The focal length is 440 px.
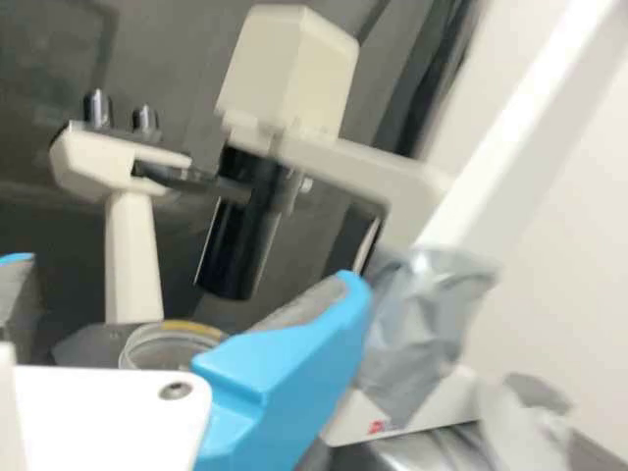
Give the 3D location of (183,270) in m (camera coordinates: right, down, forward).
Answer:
(-0.236, 0.064, 0.799)

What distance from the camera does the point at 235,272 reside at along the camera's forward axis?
29.1cm

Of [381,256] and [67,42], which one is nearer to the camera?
[381,256]

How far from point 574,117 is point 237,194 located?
179 millimetres

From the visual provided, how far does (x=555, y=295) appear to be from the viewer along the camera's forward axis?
0.747m

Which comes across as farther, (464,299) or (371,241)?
(371,241)

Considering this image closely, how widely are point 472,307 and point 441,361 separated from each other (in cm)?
2.6

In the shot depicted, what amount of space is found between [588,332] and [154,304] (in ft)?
2.182

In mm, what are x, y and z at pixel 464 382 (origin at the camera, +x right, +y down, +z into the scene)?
(73, 71, 215)

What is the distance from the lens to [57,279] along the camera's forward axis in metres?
0.702

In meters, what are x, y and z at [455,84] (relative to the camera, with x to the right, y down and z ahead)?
(0.315, -0.334, 0.988)

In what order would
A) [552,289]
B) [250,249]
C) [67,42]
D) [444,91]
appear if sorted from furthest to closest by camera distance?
[444,91] → [552,289] → [67,42] → [250,249]

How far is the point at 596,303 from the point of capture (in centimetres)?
70.5

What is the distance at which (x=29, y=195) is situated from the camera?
0.624 metres

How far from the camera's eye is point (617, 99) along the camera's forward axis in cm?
71.2

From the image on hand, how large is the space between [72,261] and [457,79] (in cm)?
84.8

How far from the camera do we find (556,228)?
2.468ft

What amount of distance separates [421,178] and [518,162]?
0.131 feet

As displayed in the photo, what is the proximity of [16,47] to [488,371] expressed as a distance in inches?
34.71

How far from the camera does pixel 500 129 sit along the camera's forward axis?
188 mm

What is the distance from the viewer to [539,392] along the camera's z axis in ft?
0.879

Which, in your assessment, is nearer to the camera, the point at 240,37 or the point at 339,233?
the point at 240,37

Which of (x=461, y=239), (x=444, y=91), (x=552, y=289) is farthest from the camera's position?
(x=444, y=91)
